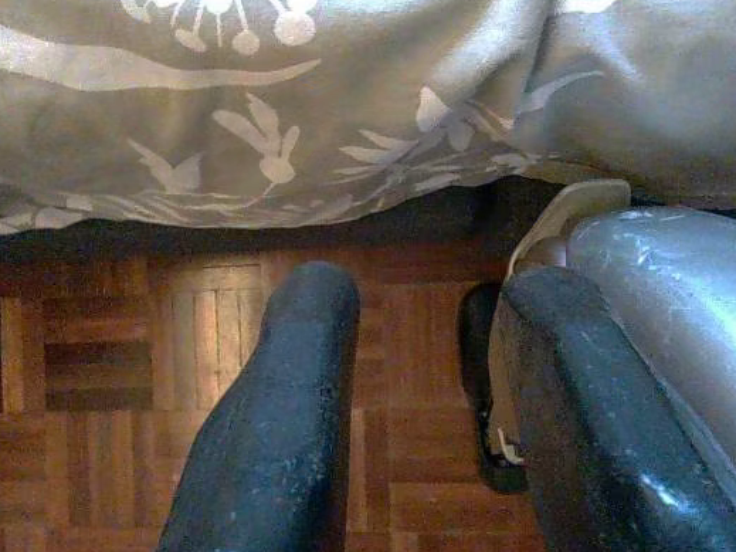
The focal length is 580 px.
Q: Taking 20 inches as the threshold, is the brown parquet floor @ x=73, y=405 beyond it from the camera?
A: Yes
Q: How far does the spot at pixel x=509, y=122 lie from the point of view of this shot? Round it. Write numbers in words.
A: Eight inches
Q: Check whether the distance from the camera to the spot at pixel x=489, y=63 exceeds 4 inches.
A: Yes
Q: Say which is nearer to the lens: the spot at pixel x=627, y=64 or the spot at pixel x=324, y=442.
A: The spot at pixel x=324, y=442
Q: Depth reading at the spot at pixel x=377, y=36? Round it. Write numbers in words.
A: Seven inches
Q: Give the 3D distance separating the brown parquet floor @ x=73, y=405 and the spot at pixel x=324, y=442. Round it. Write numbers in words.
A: Twenty-eight inches
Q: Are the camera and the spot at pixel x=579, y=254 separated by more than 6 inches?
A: Yes
